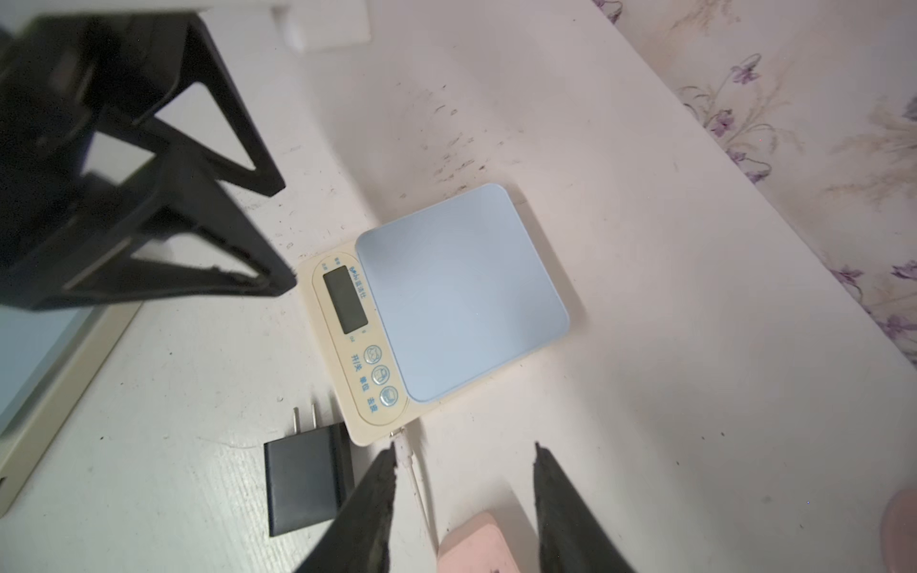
How would the fingertips need to move, in mm along the camera axes x right, y down, z forward, to reach the black adapter? Give x, y, z.
(-98, 53, 108)
